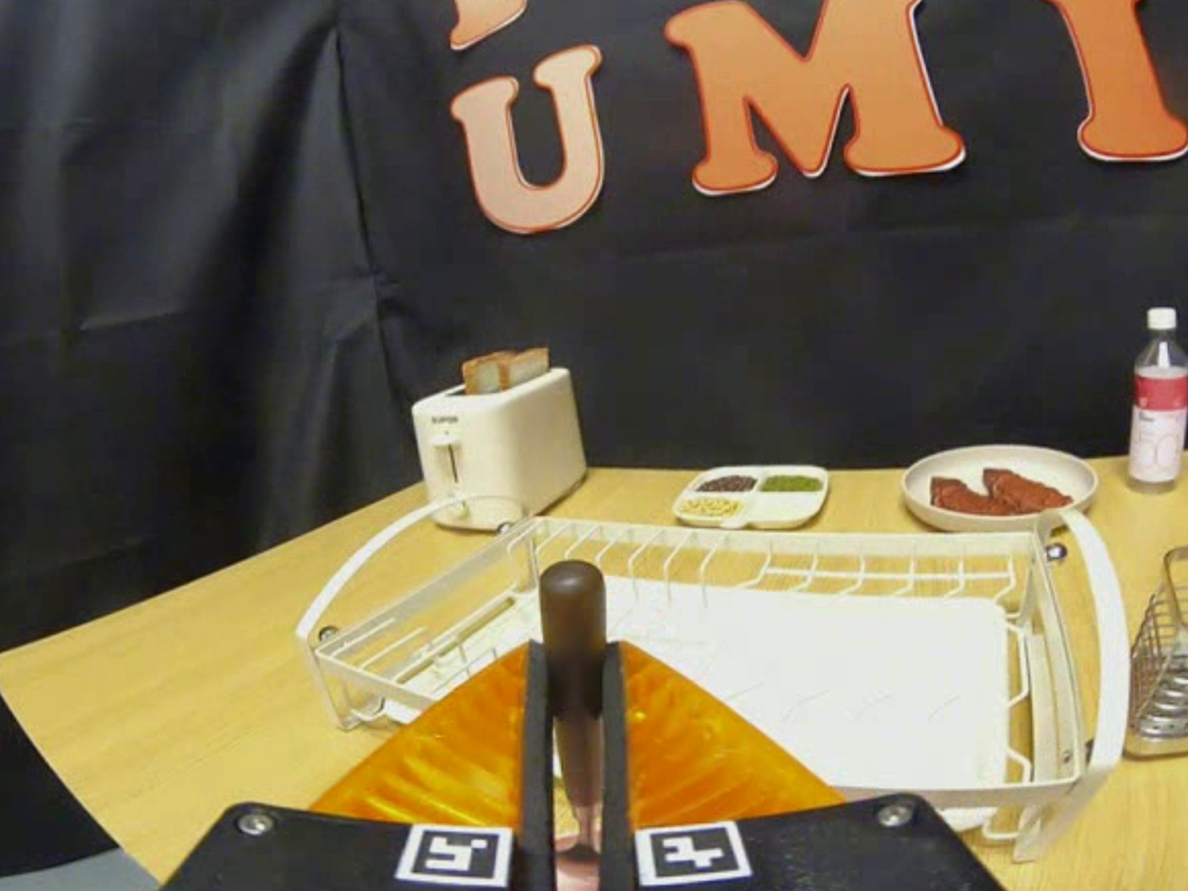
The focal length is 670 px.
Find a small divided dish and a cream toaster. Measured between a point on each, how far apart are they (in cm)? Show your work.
Small divided dish: pixel (750, 496), depth ≈ 64.9 cm
Cream toaster: pixel (498, 445), depth ≈ 64.2 cm
Gap in the image plane ≈ 25.8 cm
Depth gap = 64.9 − 64.2 = 0.7 cm
Straight-line distance = √(gap in the image plane² + depth gap²) = √(25.8² + 0.7²) = 25.8 cm
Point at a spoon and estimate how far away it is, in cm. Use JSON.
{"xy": [572, 607], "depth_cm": 12.7}
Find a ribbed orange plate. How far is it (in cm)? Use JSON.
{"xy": [439, 783], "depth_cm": 8.5}
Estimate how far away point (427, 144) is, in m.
1.060
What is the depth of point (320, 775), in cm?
29.3
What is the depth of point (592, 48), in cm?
86.3
